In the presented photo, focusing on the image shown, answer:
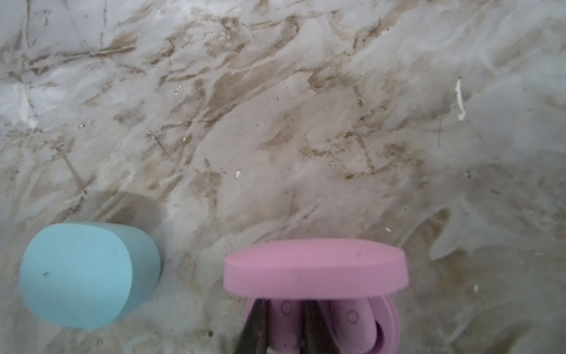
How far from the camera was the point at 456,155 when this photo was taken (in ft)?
0.36

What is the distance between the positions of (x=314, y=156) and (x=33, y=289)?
0.14 meters

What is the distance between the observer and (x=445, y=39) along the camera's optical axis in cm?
11.7

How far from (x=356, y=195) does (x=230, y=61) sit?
0.312ft

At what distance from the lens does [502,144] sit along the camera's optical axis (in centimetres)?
10.8

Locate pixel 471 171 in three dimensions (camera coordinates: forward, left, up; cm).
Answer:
(11.0, -8.3, 0.2)

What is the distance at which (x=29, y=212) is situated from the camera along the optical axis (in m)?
0.15

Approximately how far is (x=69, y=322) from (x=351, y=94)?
15.9 centimetres

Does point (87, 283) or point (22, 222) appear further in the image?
point (22, 222)

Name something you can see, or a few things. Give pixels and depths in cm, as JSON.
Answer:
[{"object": "glossy pale pink earbud", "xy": [284, 324], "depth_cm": 8.8}, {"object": "grey-veined marble tabletop", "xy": [320, 83], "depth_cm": 12.6}]

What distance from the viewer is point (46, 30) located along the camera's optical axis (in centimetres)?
16.3

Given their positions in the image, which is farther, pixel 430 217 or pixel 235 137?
pixel 235 137

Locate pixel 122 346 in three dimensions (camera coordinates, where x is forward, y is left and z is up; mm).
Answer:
(131, 82, -80)

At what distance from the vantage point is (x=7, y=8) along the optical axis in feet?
0.56

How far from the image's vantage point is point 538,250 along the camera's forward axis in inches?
4.03

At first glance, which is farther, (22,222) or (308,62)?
(22,222)

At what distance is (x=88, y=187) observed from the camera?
144mm
